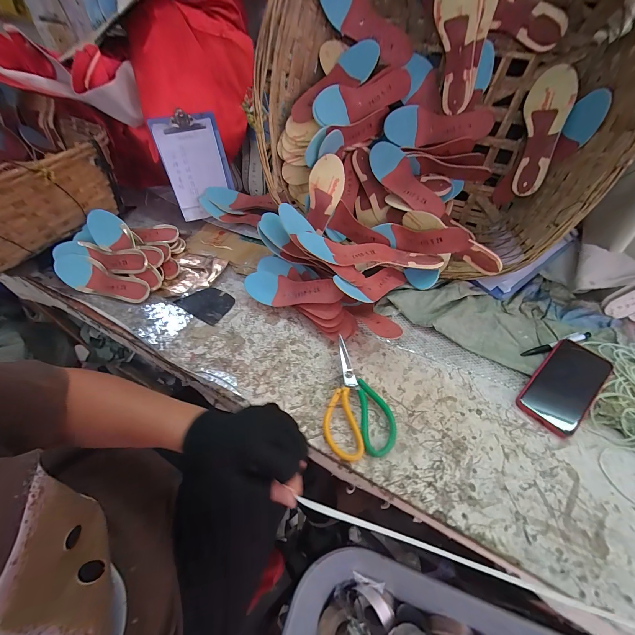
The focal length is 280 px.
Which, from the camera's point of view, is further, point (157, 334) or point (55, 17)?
point (55, 17)

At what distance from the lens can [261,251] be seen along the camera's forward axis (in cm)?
67.3

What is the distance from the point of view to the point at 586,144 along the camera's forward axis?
1.477 feet

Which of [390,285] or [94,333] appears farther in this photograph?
[94,333]

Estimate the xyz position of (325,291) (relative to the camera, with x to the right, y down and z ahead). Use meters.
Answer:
(0.015, -0.047, 0.499)

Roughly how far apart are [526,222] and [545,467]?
43.5 centimetres

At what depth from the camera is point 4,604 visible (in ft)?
0.564

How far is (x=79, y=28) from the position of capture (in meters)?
1.104

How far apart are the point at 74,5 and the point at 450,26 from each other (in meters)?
1.464

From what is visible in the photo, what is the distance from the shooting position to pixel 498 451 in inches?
15.37

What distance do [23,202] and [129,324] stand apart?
0.304 meters

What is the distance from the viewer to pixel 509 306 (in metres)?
0.534

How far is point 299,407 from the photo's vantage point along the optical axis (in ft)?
1.428

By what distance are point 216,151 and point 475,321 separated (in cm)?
73.6

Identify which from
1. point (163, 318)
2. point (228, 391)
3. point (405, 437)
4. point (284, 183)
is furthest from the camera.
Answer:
point (284, 183)

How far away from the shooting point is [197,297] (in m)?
0.593

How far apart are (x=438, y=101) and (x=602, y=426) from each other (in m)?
0.619

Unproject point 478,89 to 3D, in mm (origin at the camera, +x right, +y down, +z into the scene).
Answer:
(292, -414, 502)

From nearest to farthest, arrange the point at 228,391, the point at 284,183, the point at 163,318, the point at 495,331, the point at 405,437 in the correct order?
the point at 405,437, the point at 228,391, the point at 495,331, the point at 163,318, the point at 284,183

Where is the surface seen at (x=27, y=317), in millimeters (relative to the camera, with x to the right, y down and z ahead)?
(-1117, 1, 1065)

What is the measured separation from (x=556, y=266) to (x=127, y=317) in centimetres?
87.6

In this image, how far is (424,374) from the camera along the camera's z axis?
46.7 cm

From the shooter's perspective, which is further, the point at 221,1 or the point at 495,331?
the point at 221,1
